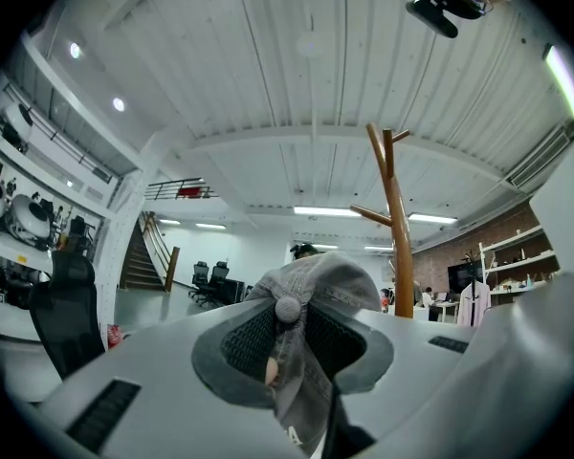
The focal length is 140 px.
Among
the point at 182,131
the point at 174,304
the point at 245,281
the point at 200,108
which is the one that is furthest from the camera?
the point at 245,281

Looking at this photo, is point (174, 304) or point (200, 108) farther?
point (174, 304)

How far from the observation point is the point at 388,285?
164.84 inches

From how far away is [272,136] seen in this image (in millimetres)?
1375

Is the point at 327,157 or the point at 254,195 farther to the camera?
the point at 254,195

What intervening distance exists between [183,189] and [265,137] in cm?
427.9

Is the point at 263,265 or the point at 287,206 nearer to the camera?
the point at 287,206

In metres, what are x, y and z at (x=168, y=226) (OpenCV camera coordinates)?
(-4.487, -0.124, 4.607)

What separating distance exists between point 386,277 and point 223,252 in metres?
5.505

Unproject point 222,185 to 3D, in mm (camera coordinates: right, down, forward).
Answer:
(-1192, -822, 2476)

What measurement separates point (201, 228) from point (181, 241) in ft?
2.982

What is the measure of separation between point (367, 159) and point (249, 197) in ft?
7.798

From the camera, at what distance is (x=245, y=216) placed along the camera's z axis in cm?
358.6

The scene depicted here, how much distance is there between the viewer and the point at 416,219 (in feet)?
6.759

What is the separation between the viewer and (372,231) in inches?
152.34

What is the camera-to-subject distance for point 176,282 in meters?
4.007

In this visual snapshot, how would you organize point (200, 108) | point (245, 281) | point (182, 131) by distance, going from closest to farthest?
point (200, 108) → point (182, 131) → point (245, 281)

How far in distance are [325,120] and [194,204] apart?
12.838 feet

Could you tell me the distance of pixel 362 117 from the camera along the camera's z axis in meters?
1.148

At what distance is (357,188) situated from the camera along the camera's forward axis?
2282mm

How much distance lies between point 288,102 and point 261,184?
1.530 meters

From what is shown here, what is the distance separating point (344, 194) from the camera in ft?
8.185

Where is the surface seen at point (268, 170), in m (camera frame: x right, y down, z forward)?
(-0.296, -0.933, 2.178)
